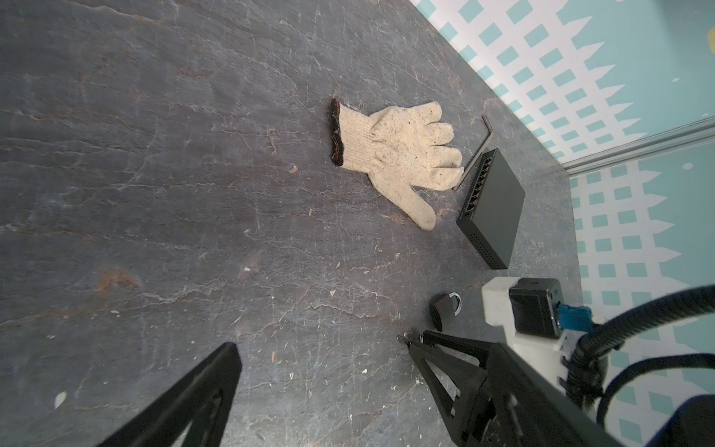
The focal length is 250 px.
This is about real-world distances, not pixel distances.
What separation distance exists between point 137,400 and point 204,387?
120 mm

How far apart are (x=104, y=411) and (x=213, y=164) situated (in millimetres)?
153

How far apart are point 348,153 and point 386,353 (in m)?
0.195

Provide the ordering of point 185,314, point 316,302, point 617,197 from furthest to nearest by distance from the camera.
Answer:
1. point 617,197
2. point 316,302
3. point 185,314

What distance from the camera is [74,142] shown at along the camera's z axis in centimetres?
15.3

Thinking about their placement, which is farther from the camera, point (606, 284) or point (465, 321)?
point (606, 284)

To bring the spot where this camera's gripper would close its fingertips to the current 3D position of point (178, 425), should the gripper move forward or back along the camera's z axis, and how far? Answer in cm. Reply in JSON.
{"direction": "back", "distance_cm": 2.5}

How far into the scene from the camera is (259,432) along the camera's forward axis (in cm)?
17.9

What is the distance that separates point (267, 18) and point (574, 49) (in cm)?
53.7

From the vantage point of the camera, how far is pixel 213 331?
175mm

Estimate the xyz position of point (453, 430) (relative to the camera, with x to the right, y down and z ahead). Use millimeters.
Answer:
(78, 171, 213)

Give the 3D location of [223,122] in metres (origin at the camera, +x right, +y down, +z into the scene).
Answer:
(-0.113, -0.071, 0.203)

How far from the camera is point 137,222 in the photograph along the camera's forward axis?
0.162 meters

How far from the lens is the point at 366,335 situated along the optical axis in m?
0.243

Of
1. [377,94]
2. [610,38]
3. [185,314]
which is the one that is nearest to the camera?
[185,314]

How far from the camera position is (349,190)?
26.2 cm

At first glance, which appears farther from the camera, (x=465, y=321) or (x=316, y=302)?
(x=465, y=321)

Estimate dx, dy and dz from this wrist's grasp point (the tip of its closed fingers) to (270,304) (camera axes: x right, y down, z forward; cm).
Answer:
(-7.2, 1.5, 10.5)

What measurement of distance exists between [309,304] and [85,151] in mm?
178

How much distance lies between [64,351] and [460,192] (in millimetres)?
405

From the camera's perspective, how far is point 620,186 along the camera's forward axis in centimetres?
63.1

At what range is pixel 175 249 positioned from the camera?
17.1 centimetres

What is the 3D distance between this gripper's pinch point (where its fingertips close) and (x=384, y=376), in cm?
18.2

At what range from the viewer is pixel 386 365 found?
0.820 feet

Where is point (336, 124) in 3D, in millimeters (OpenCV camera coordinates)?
(-25, -85, 248)

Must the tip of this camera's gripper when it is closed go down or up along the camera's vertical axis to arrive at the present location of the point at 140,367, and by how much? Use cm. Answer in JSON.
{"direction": "down", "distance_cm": 3.5}
